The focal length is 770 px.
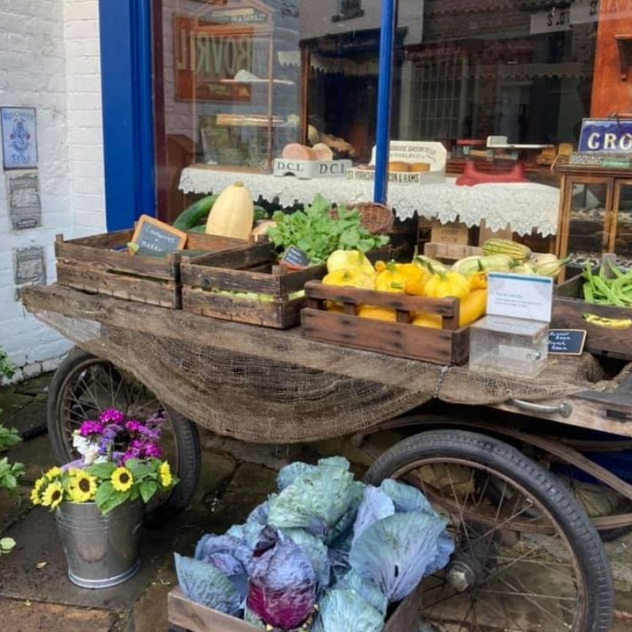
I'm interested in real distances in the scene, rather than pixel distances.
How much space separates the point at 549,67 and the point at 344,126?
1202mm

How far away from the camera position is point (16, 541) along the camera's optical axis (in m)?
3.49

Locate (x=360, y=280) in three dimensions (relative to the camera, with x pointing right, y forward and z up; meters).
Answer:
(0.16, 2.83, 0.13)

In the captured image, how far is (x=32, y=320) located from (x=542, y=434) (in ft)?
12.1

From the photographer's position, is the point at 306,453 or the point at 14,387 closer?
the point at 306,453

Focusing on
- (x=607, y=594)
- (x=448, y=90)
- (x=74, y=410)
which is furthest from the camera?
(x=448, y=90)

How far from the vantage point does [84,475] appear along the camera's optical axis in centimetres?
297

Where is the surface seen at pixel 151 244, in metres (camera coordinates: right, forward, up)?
(-0.76, 3.56, 0.33)

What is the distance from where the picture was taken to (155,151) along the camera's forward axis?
4966mm

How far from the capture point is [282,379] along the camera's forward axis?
2864 mm

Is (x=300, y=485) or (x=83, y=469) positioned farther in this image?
(x=83, y=469)

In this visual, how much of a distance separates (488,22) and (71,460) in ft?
11.1

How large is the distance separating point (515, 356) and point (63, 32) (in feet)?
13.0

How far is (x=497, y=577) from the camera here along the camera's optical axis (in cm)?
304

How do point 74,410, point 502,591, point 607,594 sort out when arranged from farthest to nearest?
point 74,410 → point 502,591 → point 607,594

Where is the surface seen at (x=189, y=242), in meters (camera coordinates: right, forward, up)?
(-0.59, 3.62, 0.34)

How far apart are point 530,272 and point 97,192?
324cm

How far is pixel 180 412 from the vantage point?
3.10 m

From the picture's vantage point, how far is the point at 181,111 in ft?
16.5

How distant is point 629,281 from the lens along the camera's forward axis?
2.95 m

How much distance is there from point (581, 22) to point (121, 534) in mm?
3461

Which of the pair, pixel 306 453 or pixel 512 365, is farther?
pixel 306 453

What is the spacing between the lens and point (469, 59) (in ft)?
15.5
